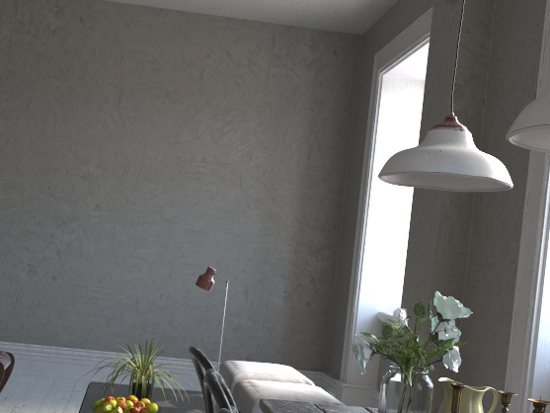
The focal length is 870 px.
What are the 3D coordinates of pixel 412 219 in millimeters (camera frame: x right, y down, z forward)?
(804, 82, 5215)

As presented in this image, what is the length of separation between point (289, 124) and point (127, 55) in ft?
5.03

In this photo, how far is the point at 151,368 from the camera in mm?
4896

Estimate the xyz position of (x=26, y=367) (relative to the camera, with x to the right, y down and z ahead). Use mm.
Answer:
(-2134, 1373, 7314)

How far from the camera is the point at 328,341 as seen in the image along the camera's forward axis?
776 cm

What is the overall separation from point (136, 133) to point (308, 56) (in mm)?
1665

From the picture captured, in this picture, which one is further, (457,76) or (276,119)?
(276,119)

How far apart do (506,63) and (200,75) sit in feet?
11.7

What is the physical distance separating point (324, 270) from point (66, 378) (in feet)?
8.03

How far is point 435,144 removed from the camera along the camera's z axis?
8.21 feet

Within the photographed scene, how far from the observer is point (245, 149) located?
25.4ft

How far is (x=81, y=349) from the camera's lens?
7.38m

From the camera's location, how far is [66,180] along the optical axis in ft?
24.5

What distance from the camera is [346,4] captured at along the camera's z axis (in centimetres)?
712

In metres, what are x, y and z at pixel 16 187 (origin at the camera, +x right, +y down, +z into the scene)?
(-2.22, -0.17, 7.40)

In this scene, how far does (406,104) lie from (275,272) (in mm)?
1838

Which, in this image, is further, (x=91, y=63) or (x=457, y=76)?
(x=91, y=63)

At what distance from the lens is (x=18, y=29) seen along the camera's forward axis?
7.48 metres

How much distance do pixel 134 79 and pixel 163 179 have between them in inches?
35.3

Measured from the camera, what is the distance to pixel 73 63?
754cm

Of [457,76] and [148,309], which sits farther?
[148,309]
